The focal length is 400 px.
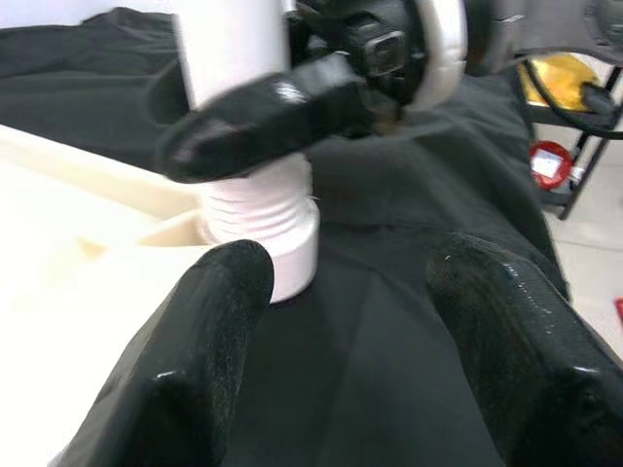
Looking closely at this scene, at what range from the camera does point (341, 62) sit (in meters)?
0.119

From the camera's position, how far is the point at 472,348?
3.05 inches

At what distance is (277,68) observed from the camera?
130 mm

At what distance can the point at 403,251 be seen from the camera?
0.231 meters

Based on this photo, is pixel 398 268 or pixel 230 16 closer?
pixel 230 16

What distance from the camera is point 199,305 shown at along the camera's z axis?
6.6 centimetres

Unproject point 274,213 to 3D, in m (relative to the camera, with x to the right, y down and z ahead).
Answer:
(-0.017, -0.008, 0.167)

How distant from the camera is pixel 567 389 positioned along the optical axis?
2.16 inches

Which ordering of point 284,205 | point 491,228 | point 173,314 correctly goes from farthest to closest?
point 491,228
point 284,205
point 173,314

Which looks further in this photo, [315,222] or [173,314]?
[315,222]

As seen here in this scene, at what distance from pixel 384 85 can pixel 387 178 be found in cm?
13.9

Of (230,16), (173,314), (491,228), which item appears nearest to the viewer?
(173,314)

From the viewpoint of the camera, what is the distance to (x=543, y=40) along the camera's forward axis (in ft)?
0.514

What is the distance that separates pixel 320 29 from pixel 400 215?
14.0 centimetres

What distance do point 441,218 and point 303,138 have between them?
15.1 cm

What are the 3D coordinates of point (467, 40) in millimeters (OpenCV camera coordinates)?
(57, -71, 146)

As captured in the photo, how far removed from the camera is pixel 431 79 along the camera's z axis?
0.442 feet

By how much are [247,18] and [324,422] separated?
0.492 ft

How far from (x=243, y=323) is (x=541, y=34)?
6.33 inches

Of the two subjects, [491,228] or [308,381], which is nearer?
[308,381]

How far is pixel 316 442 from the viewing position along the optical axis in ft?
0.504

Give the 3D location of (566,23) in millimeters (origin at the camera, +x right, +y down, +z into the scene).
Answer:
(98, -81, 154)

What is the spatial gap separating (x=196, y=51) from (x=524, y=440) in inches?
5.10
